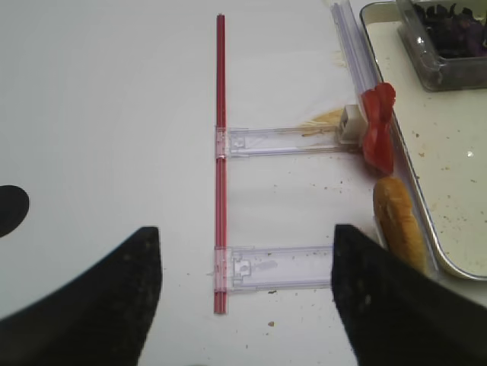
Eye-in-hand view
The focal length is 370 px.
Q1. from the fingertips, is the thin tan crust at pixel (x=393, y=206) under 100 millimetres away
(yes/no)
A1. no

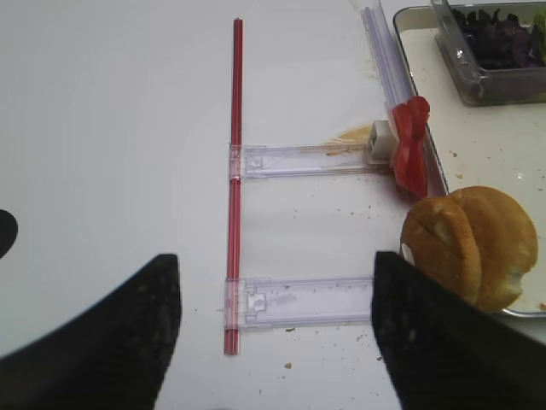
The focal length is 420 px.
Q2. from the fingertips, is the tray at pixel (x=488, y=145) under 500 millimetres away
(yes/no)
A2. yes

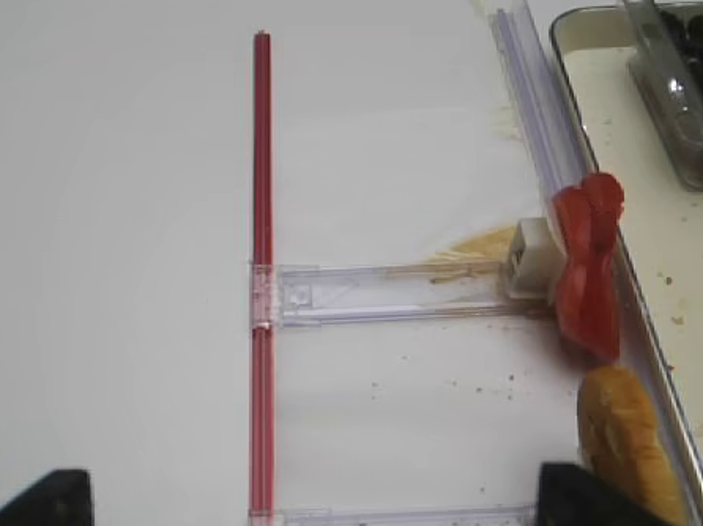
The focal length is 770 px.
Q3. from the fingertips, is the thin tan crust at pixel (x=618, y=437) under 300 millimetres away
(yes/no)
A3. yes

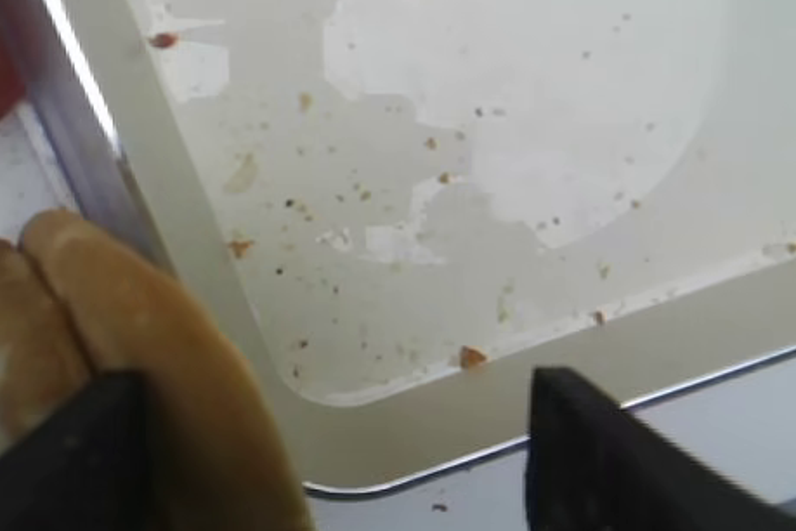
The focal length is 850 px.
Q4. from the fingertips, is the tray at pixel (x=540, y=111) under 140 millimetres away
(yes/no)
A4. yes

